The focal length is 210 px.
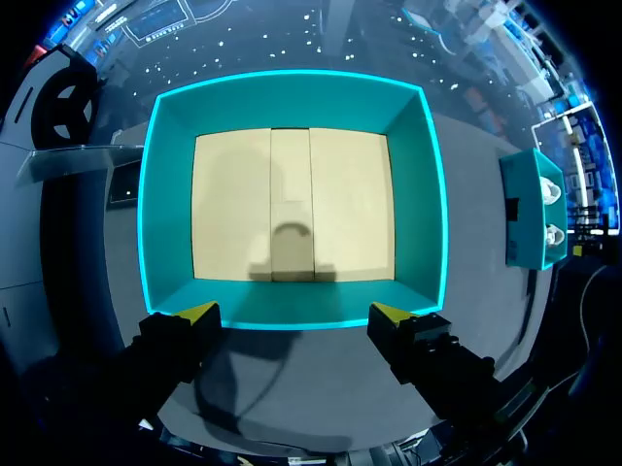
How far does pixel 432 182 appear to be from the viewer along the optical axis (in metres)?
0.216

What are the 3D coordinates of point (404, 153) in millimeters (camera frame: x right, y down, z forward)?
(161, -122, 279)

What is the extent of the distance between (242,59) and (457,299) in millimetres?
733

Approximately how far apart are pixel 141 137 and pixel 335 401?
29.51 inches

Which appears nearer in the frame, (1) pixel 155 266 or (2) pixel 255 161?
(1) pixel 155 266

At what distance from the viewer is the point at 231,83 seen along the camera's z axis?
0.659ft

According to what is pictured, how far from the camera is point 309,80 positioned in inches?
8.16

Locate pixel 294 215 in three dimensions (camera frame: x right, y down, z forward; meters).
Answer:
(-0.012, -0.026, 0.330)

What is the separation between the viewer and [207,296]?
0.839ft

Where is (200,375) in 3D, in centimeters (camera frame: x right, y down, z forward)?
(-22.7, 32.2, 33.3)

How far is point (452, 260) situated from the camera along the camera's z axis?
34.6 centimetres

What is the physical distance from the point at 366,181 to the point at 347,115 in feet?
0.383

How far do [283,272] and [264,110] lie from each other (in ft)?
0.851

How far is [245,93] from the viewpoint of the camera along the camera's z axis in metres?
0.227

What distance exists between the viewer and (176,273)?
269 millimetres

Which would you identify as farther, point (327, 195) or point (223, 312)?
point (327, 195)

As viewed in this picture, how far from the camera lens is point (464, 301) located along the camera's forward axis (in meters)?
0.349

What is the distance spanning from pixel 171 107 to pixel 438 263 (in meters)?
0.426

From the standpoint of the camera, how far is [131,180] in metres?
0.318

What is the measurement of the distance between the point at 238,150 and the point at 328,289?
0.272m

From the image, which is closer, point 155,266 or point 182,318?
point 182,318

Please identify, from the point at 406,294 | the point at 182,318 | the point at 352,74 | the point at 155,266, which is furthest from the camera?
the point at 406,294

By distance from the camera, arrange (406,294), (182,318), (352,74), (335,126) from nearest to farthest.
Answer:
(182,318) → (352,74) → (406,294) → (335,126)
